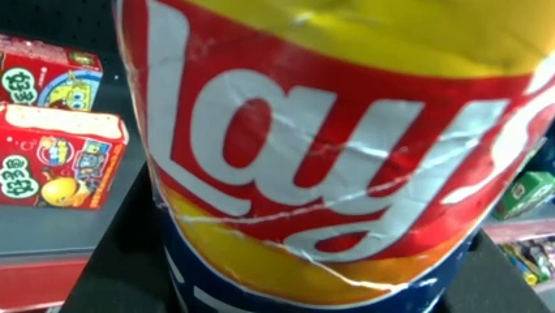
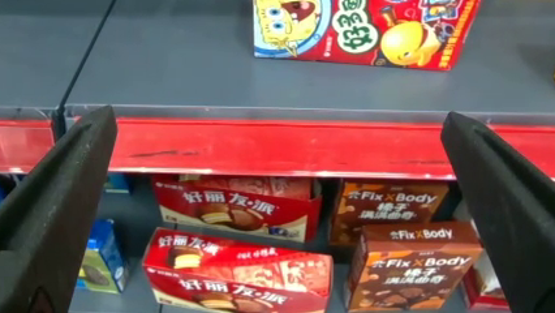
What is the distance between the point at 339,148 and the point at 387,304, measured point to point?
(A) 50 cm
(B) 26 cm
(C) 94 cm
A
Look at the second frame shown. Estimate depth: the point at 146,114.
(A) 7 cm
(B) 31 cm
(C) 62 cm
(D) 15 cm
B
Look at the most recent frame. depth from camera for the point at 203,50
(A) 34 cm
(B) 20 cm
A
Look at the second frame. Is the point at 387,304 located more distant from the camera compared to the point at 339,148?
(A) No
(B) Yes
B
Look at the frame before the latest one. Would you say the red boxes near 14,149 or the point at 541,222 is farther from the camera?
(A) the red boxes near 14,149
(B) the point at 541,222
B
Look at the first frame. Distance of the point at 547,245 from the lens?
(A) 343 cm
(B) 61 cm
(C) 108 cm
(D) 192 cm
D
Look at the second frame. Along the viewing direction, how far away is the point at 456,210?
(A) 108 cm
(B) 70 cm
B
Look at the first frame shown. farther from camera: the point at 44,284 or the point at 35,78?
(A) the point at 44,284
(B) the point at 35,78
B
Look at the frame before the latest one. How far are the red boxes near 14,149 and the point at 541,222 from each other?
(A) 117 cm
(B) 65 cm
A
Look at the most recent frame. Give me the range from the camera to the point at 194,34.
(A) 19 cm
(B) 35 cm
B
